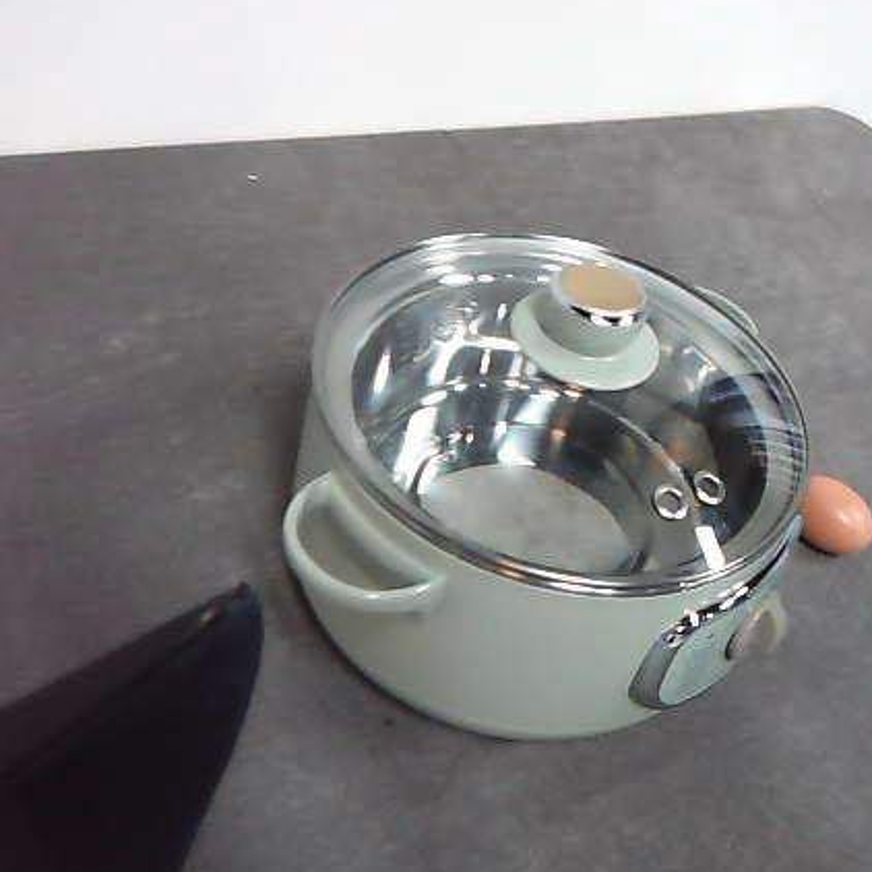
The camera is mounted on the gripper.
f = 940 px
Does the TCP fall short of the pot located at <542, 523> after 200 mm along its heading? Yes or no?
Yes
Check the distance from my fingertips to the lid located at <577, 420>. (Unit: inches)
16.8
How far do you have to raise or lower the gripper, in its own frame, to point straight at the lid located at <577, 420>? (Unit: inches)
down by 4.9
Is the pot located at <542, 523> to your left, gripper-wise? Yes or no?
Yes
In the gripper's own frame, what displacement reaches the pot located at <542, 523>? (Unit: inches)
left by 0.8; down by 6.8; forward by 14.6
